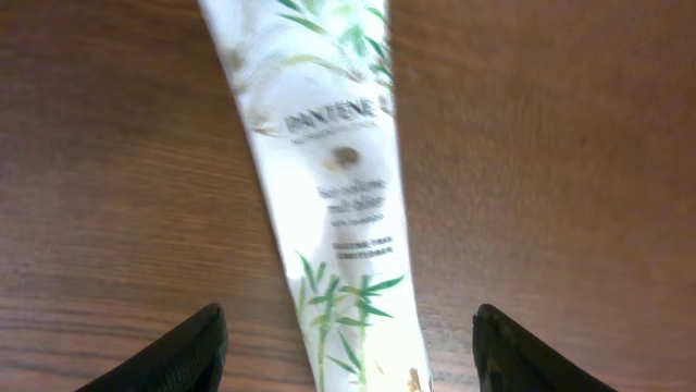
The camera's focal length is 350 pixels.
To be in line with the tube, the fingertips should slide 1.3 cm to the right.
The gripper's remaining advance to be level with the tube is 4.8 cm.
